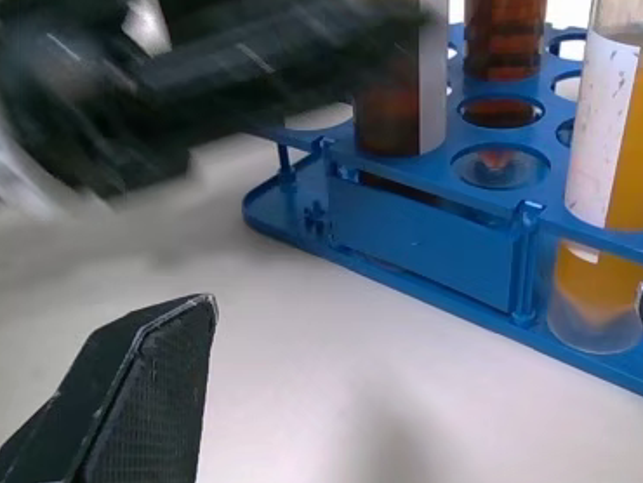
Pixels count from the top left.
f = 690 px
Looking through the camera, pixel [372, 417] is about 17.4 cm away.
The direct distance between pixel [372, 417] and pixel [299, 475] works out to 2.5 cm.
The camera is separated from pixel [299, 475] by 16.1 cm.
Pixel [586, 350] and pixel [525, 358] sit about 1.7 cm from each other.
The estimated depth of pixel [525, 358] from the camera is 18.6 cm.
